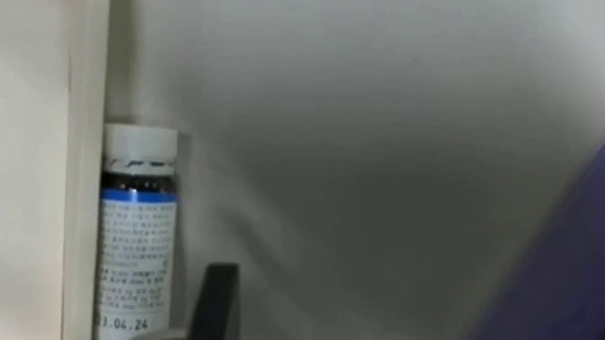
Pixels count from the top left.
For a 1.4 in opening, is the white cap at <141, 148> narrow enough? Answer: yes
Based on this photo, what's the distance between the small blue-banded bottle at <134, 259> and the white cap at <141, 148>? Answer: about 3.3 cm
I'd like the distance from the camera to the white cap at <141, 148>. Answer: about 20.2 cm
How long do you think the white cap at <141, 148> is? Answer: about 2.1 cm
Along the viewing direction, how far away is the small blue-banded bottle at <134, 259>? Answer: about 20.6 cm
